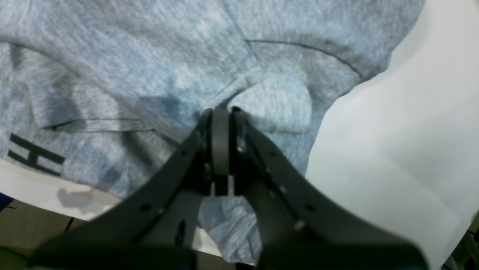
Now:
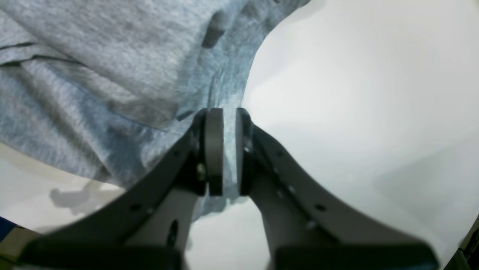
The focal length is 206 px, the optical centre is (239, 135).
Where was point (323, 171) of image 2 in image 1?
[320, 133]
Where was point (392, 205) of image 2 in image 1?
[400, 174]
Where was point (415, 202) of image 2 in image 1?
[426, 171]
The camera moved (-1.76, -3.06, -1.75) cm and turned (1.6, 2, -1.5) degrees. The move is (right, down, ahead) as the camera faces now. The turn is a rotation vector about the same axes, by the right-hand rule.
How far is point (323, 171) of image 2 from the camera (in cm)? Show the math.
In image 1: (320, 133)
Lens distortion: small
Without the rotation = (320, 133) rotated by (-1.6, -2, 1.5) degrees = (312, 141)
Disparity in y = 141 - 171 = -30 px
Pixels from centre = 141 - 135 = 6 px
Depth = (focal length * move down - pixels from centre * move ahead) / disparity = (206 * (-3.06) - 6 * (-1.75)) / (-30) = (-630.36 - (-10.5)) / (-30) = -619.86 / (-30) = 20.7 cm
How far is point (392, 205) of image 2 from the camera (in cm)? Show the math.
In image 1: (400, 174)
Lens distortion: small
Without the rotation = (400, 174) rotated by (-1.6, -2, 1.5) degrees = (389, 183)
Disparity in y = 183 - 205 = -22 px
Pixels from centre = 183 - 135 = 48 px
Depth = (focal length * move down - pixels from centre * move ahead) / disparity = (206 * (-3.06) - 48 * (-1.75)) / (-22) = (-630.36 - (-84)) / (-22) = -546.36 / (-22) = 24.8 cm
